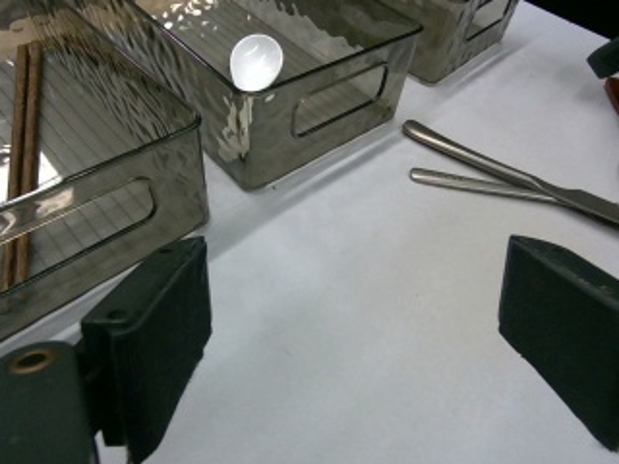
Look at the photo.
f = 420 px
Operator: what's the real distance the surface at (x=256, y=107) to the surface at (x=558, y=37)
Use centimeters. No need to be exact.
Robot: About 43 centimeters.
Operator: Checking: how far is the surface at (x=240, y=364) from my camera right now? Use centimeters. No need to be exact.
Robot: About 21 centimeters.
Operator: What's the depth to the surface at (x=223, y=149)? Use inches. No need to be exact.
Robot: About 11 inches.
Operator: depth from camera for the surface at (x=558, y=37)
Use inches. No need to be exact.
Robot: About 18 inches.
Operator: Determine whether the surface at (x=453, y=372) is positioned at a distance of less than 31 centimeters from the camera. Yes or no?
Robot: Yes.
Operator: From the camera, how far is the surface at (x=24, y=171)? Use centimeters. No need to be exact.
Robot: About 27 centimeters.
